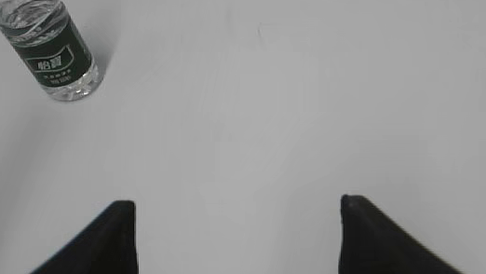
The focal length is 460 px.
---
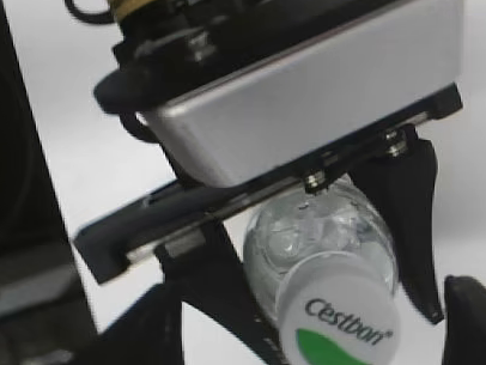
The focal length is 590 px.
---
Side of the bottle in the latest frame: right.
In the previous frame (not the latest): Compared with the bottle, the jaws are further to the right in the image.
